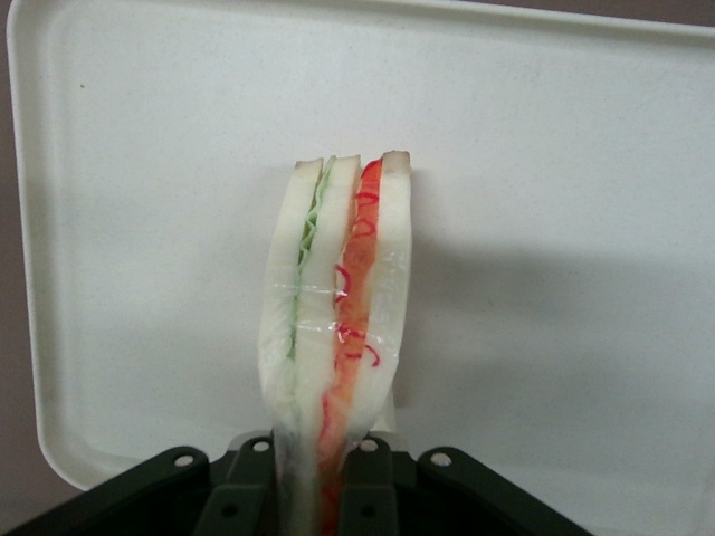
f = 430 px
> Give me the range from the camera to the tray at [559, 166]. (in centimetres) Don't use digits.
twenty centimetres
> Is the distance from the camera to the point at [180, 328] smaller than the distance from the camera to the sandwich at [335, 335]?
no
> Can you tell how far the point at [59, 76] is from the camera? (in centimetres) Don't use digits.
twenty centimetres
> For this image, is the point at [84, 123] less than 8.7 centimetres away from the camera?
no
> Which is closer to the camera if you compare the point at [11, 187] and the point at [350, 412]?
the point at [350, 412]
> Please estimate how far the tray at [559, 166] lies from the sandwich at [335, 335]. (in centimetres) Don't use digits.
fourteen centimetres
> how far apart the point at [59, 76] and the point at [84, 123]
(in centimetres) Don't use digits.
two centimetres
> Quick sanity check: the point at [80, 178] more than 9 centimetres out from the camera?
yes
